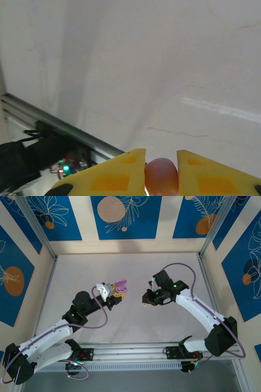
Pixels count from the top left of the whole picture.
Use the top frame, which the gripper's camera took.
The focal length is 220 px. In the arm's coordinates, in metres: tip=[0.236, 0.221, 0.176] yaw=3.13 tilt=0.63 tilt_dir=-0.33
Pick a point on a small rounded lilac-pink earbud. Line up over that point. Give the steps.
Small rounded lilac-pink earbud: pixel (161, 179)
Where the gripper would land: (162, 160)
Gap right in the image ≈ 0.005 m
Gap up in the image ≈ -0.001 m
Image right, in the arm's axes = (cos(yaw), sin(yaw)) = (cos(3.13), sin(3.13)) = (-1.000, 0.012)
Image up, in the arm's axes = (-sin(yaw), cos(yaw)) = (-0.012, -1.000)
Move = gap right × image right + gap up × image up = 0.005 × (-1.000, 0.012) + (-0.001) × (-0.012, -1.000) = (-0.005, 0.001) m
Goal = tip + move = (0.236, 0.221) + (-0.005, 0.001) = (0.231, 0.222) m
Distance to move = √((-0.005)² + 0.001²) = 0.005 m
Lined up already (within 0.02 m)? 0.005 < 0.02, so yes
